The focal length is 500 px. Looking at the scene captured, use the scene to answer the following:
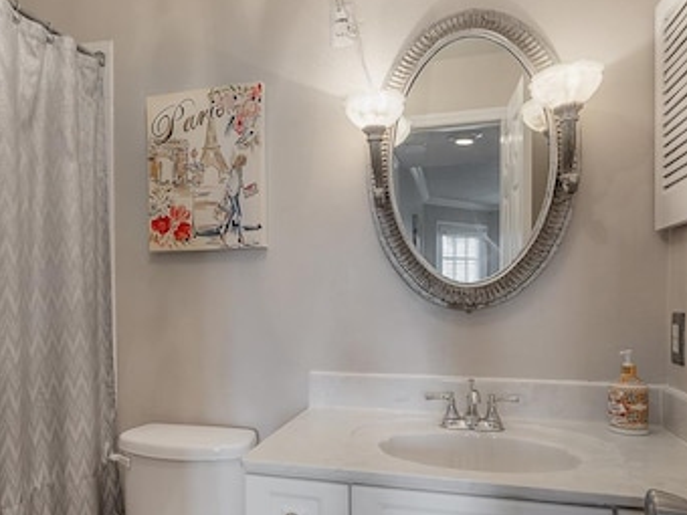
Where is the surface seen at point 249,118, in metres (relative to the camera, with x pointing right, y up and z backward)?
(-0.30, 0.42, -1.60)

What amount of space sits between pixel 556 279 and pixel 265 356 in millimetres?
862

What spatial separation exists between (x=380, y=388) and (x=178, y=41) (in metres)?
1.30

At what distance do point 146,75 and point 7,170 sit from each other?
0.62m

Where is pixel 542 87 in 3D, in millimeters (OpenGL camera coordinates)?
(490, 414, -1385)

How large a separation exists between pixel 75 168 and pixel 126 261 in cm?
33

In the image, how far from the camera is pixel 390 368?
1.46 meters

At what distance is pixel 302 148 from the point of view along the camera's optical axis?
1.57 m

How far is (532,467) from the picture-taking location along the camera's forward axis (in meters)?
1.20

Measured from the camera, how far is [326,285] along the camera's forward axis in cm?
152

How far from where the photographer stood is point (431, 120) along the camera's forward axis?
151 centimetres

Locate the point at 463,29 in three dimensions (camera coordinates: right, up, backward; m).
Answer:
(0.32, 0.61, -1.50)

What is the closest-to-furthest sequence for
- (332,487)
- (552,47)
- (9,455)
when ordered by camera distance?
(332,487) < (9,455) < (552,47)

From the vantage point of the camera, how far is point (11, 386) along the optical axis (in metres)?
1.23

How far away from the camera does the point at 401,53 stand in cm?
154

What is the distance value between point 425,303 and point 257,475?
2.28ft

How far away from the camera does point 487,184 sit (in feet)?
4.81

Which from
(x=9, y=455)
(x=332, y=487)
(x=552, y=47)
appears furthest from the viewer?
(x=552, y=47)

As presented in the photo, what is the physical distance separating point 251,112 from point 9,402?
109 cm

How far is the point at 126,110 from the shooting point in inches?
67.8

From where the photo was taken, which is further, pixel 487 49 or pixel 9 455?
pixel 487 49

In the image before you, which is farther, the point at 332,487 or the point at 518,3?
the point at 518,3

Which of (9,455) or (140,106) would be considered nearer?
(9,455)
